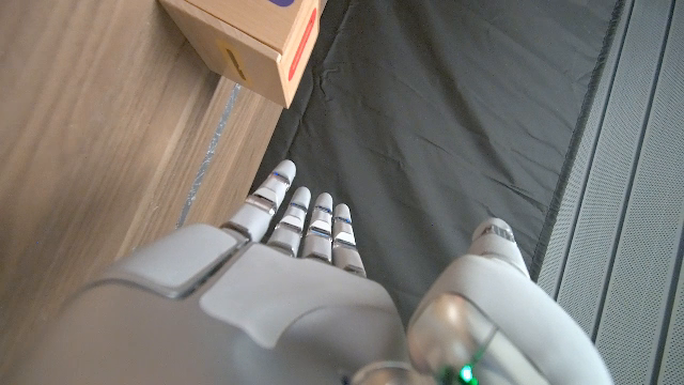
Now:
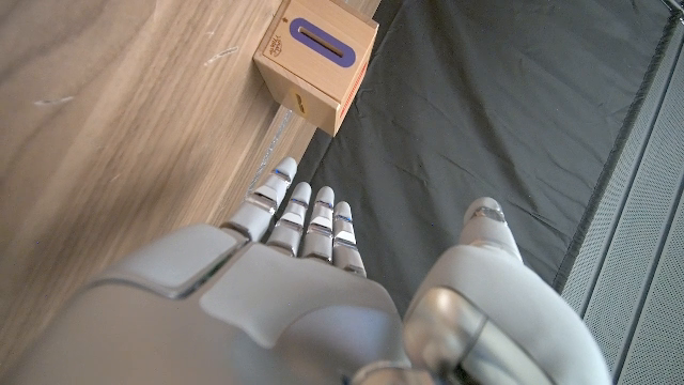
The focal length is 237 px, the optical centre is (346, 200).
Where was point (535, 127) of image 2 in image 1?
[507, 98]
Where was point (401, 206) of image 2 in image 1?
[379, 192]
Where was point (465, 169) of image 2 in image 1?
[441, 147]
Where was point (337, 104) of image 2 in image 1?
[276, 54]
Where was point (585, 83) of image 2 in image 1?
[550, 51]
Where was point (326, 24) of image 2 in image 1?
out of view
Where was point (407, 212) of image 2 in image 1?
[386, 196]
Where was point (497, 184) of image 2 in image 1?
[474, 160]
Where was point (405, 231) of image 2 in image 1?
[385, 217]
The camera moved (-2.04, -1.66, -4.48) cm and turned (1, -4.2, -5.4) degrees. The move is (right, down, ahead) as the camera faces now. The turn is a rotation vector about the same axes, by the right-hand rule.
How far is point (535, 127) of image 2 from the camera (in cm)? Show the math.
Same point in image 1: (507, 98)
Lens distortion: small, but non-square pixels can throw off triangulation
Depth ≈ 73.1 cm
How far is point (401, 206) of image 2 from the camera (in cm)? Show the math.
Same point in image 1: (379, 192)
Lens distortion: small
With the camera's turn undone = (379, 192) rotated by (-1, 4.2, 5.4) degrees = (397, 200)
Shift in y = 200 - 206 = -6 px, too small to triangulate
Depth ≈ 67.7 cm
